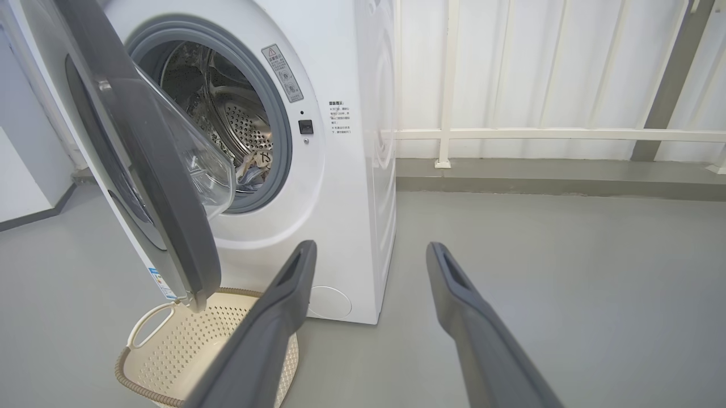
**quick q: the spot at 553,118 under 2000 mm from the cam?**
yes

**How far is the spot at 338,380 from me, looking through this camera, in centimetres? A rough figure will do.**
approx. 50 cm

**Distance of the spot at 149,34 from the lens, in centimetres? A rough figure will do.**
approx. 38 cm

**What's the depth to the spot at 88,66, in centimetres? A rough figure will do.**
approx. 19 cm

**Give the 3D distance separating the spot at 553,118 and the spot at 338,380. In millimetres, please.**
approx. 1155 mm

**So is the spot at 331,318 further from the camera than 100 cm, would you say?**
no

